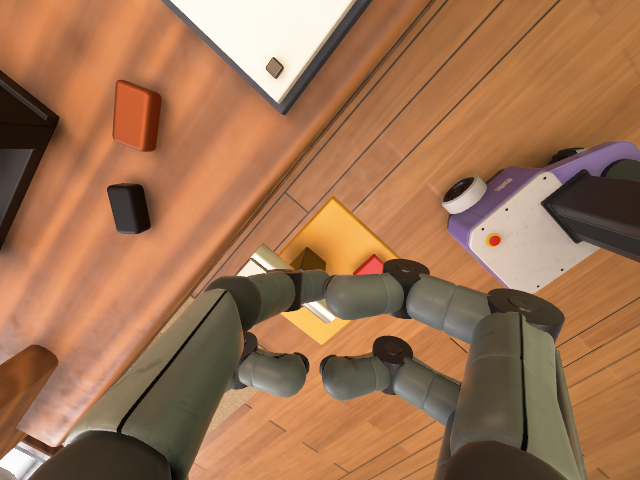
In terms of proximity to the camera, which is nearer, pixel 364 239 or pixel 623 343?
pixel 364 239

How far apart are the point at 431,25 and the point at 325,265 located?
0.985 m

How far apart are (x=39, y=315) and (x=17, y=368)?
0.072m

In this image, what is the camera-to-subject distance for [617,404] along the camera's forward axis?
52.14 inches

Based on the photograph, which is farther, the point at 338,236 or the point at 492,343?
the point at 338,236

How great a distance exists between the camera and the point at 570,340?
3.981 ft

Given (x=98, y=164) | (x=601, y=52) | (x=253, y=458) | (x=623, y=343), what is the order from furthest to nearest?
1. (x=253, y=458)
2. (x=623, y=343)
3. (x=601, y=52)
4. (x=98, y=164)

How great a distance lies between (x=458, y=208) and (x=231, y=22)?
2.972 feet

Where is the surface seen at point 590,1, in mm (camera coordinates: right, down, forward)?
(834, -736, 799)

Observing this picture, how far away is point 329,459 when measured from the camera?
1612 millimetres

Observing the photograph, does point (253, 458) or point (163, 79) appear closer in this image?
point (163, 79)

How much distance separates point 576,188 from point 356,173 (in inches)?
25.67

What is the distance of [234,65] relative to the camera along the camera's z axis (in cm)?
23.5

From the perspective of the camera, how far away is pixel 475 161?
3.199 feet

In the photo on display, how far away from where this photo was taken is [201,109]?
26.5cm

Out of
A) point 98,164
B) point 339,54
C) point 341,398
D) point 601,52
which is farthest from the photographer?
point 601,52

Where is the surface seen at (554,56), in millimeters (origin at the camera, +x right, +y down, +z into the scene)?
(771, -603, 851)

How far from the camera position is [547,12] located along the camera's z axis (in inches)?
32.05

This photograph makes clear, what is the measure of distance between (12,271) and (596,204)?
114.1 centimetres

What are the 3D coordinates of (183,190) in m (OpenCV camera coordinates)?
(-0.156, -0.057, 0.296)

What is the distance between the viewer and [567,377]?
1287mm

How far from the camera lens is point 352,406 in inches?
56.92
